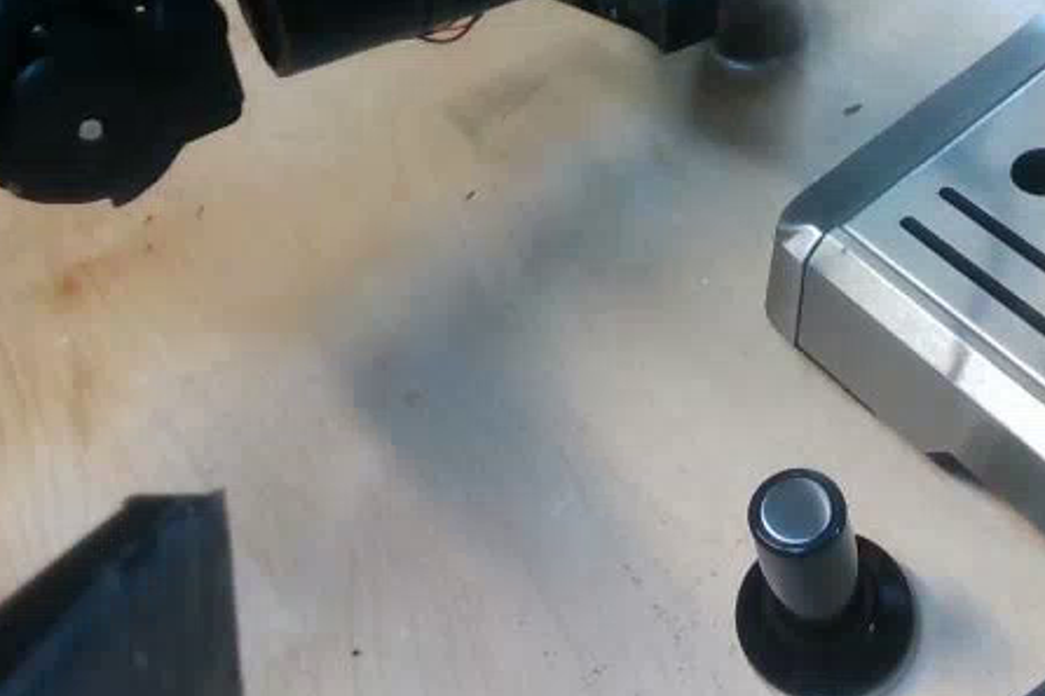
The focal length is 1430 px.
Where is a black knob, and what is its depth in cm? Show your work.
Position in the image: (828, 619)
Edges: (744, 647), (875, 545)
Size in pixels = √((875 - 744)² + (647 - 545)²) = 166 px
Real size ≈ 4.7 cm
Distance = focal length · real size / size in pixels = 1430 · 4.7 / 166 = 40.5 cm
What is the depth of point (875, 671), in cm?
38.8
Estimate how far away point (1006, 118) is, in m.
0.435
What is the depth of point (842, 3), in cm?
56.5
